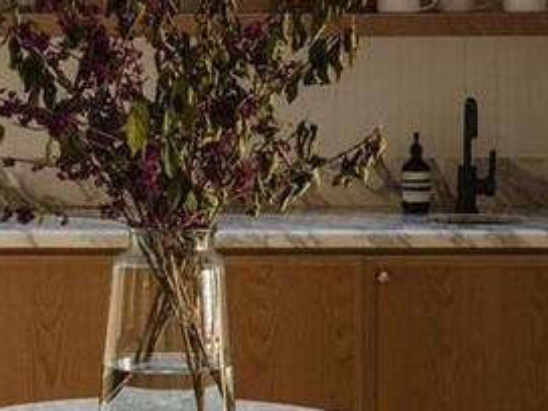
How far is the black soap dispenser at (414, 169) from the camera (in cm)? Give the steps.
Edge pixels: (415, 133), (417, 215)
True span ≈ 21.4 cm
Span in pixels = sqrt((417 - 415)^2 + (215 - 133)^2) = 82 px
Focal length ≈ 2040 px
Depth = focal length * true span / span in pixels = 2040 * 21.4 / 82 = 532.4 cm
